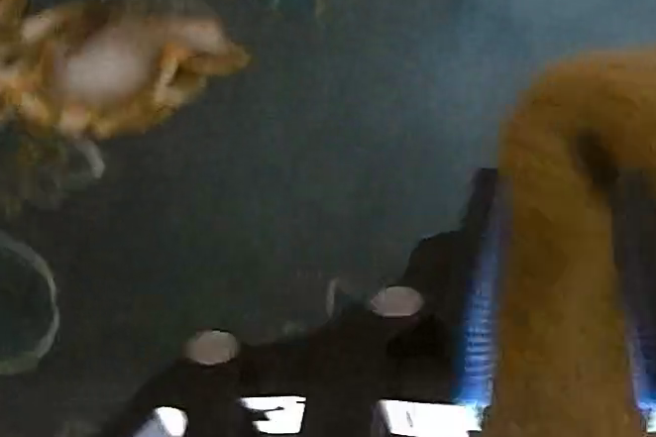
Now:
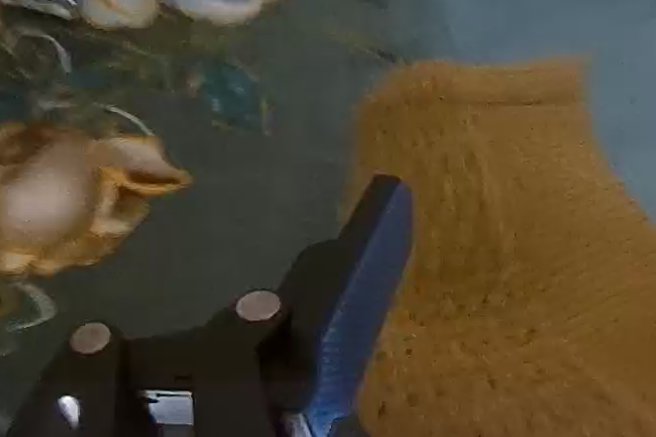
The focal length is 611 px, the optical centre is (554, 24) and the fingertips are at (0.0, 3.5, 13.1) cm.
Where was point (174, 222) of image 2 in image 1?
[230, 97]
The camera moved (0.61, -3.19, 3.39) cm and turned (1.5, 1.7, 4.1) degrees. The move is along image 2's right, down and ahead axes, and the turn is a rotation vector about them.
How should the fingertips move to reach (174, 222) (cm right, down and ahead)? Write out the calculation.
Match in image 1: (230, 97)
Lens distortion: too large to triangulate
Depth ≈ 20.3 cm
Right of the camera ≈ -15.4 cm
Down from the camera ≈ 8.0 cm
Offset = (right, down, depth) - fingertips = (-15.4, 8.0, 20.3) - (0.0, 3.5, 13.1) = (-15.4, 4.5, 7.2) cm
Would the fingertips close on that exact spot? no
